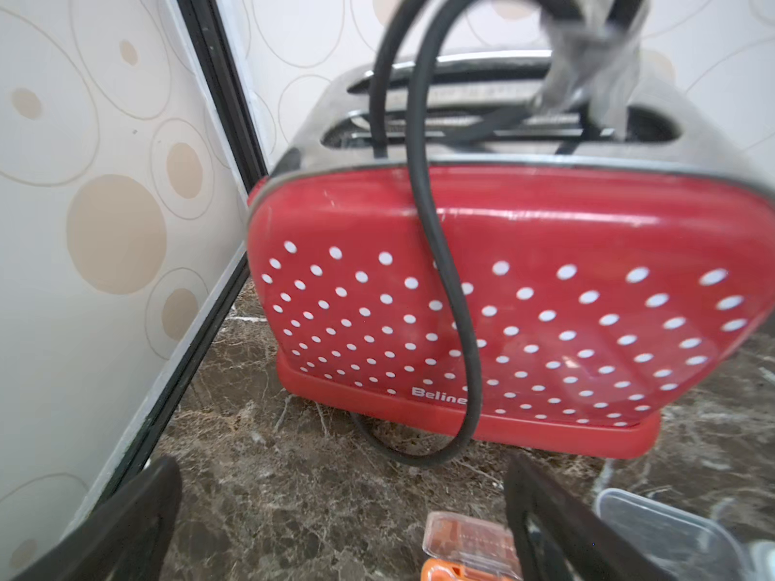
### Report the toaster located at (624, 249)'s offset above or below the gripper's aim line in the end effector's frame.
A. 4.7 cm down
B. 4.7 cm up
B.

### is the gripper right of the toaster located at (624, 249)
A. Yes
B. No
B.

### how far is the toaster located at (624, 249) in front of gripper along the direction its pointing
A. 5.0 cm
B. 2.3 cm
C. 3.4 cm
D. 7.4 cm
A.

